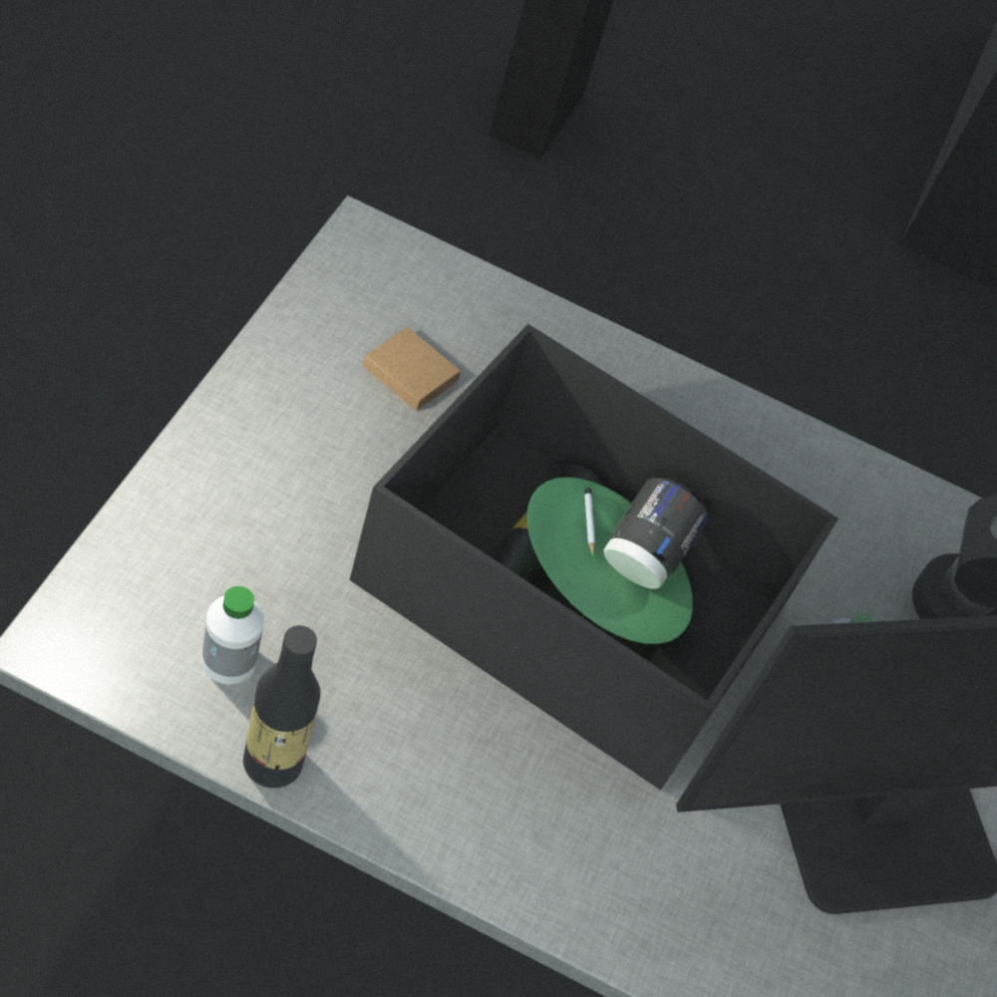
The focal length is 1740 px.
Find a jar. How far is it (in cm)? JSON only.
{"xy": [656, 532], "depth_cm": 183.7}
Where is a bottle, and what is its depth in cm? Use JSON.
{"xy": [283, 713], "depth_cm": 159.7}
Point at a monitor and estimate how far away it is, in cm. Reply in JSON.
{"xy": [877, 746], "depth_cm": 163.2}
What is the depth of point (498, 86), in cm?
357.3
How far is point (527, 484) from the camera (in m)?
2.00
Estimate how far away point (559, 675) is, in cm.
176.8
